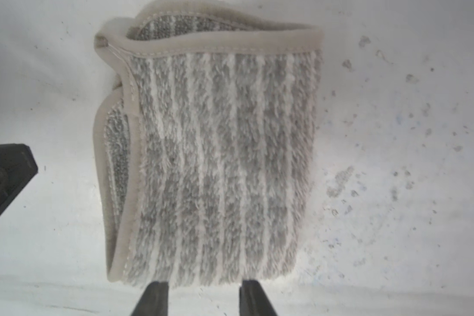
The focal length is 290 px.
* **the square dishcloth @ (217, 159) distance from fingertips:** 0.078 m
